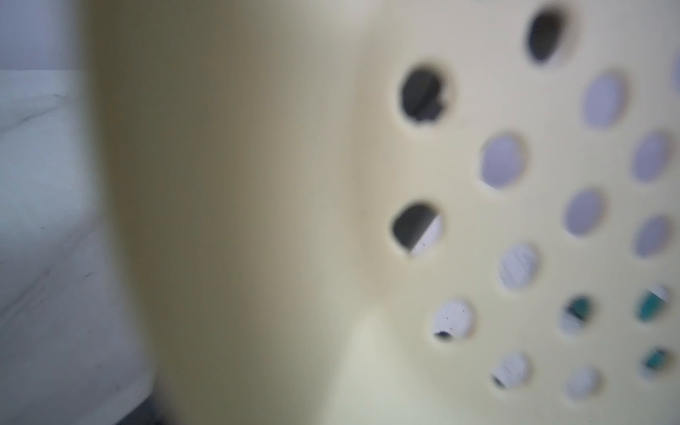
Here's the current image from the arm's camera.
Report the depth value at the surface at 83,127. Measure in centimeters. About 18.8 cm.
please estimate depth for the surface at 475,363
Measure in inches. About 5.6 in.
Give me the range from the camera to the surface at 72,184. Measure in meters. About 0.151 m.
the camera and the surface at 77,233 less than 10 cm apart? No.
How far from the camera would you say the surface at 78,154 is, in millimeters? About 168 mm.
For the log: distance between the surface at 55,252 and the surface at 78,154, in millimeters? About 82 mm.
